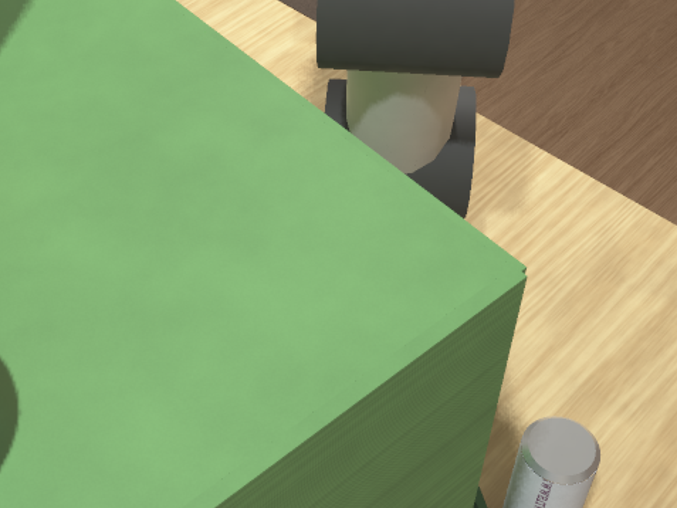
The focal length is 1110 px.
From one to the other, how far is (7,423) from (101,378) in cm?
3.4

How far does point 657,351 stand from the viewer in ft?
3.202

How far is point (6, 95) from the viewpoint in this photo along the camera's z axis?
18.51 inches

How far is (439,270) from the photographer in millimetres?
411

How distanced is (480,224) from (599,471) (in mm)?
277

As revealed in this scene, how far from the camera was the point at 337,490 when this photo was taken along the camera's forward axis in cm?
40.5

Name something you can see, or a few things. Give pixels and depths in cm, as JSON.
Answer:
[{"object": "can", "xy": [547, 491], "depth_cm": 75.0}]

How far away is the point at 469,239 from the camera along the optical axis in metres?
0.422

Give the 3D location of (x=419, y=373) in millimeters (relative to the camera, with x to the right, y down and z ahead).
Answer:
(28, 42, 394)

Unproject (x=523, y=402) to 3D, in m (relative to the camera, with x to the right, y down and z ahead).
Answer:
(0.154, 0.124, 0.937)

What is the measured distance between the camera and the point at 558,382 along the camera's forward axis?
0.951 metres

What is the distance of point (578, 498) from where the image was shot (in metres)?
0.760

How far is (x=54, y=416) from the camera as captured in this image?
36.4cm
